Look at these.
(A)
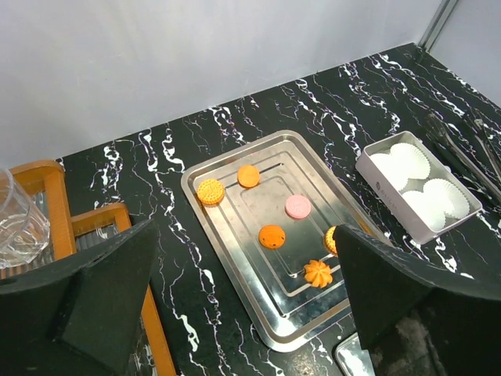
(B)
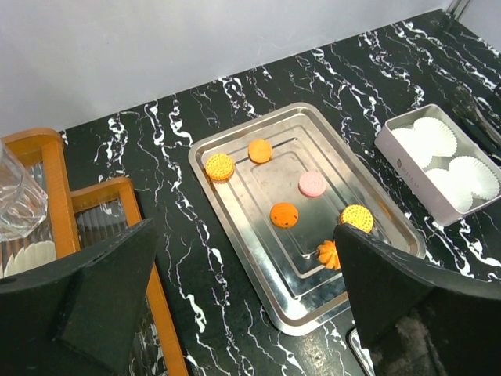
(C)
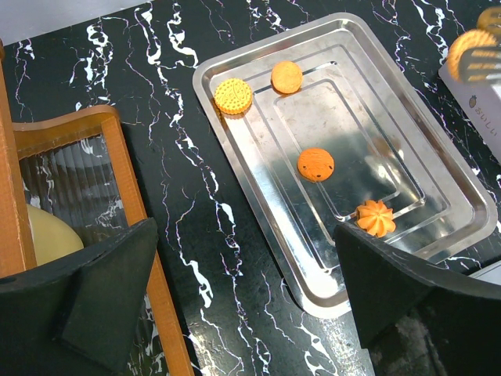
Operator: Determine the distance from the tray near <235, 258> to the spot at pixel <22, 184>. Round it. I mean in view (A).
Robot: 30 cm.
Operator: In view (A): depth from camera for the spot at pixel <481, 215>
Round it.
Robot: 55 cm.
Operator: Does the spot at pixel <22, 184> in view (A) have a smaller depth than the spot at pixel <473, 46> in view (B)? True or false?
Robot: True.
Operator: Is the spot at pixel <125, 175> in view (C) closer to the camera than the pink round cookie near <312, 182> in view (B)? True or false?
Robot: True.
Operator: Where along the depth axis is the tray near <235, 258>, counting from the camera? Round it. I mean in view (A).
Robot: 49 cm.
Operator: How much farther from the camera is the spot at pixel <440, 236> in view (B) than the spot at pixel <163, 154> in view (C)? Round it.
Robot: 10 cm.
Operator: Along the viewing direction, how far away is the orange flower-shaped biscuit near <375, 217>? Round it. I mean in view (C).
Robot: 34 cm.
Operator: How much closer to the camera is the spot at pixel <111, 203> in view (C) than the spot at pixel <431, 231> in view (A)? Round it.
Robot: 12 cm.
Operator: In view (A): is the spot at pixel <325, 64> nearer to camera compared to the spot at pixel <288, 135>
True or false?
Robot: False.
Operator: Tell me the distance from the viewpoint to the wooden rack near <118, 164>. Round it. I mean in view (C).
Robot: 34 cm.
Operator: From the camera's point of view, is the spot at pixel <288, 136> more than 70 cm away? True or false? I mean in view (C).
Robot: False.
